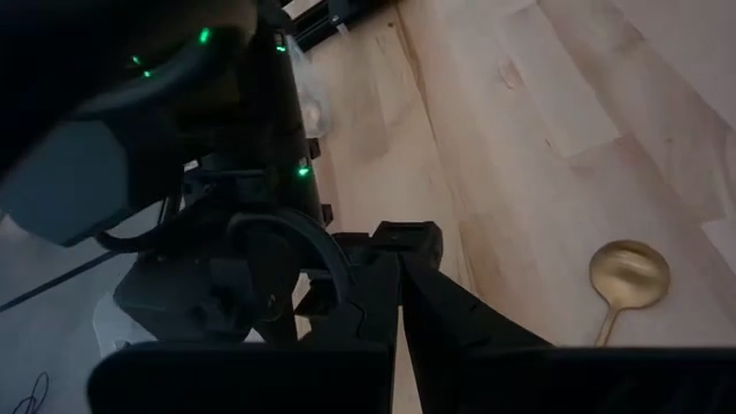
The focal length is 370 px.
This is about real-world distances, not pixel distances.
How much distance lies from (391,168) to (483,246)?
0.421ft

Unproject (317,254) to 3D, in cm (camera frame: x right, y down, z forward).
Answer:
(-2.6, 2.2, 18.3)

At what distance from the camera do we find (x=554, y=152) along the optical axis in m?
0.292

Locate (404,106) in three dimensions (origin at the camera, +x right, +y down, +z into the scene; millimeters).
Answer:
(37, -113, 404)

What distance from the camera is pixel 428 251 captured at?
0.175 m

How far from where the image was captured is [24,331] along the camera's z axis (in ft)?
8.268

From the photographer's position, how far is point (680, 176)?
0.240 metres

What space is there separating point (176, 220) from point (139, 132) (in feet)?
0.215

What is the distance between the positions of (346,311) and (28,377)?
3.122 metres

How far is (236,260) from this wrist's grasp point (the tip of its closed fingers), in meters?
0.066

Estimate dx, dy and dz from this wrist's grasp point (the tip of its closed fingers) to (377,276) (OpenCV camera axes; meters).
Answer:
(-0.008, -0.004, -0.022)

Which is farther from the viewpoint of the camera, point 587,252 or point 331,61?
point 331,61

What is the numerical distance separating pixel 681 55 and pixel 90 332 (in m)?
2.728

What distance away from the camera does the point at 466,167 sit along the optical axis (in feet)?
1.076

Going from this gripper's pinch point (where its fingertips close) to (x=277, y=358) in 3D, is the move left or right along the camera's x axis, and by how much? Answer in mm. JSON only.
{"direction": "left", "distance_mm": 19}

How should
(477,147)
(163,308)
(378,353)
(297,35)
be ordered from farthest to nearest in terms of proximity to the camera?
(297,35) > (477,147) > (163,308) > (378,353)

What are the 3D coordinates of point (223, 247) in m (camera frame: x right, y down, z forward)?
(-0.057, 0.015, 0.145)

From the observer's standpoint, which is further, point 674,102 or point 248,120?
point 674,102

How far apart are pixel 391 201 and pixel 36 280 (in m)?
3.606

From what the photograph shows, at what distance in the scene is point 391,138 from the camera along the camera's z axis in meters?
0.391

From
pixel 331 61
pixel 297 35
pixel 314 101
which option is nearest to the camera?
pixel 314 101

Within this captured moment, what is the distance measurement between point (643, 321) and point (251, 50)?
256 millimetres

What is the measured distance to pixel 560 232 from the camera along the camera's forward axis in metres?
0.262

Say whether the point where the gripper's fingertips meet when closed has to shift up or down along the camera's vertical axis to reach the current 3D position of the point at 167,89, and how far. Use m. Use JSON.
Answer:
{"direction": "up", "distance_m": 0.055}

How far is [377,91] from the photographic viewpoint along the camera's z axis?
439 mm

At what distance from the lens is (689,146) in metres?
0.246
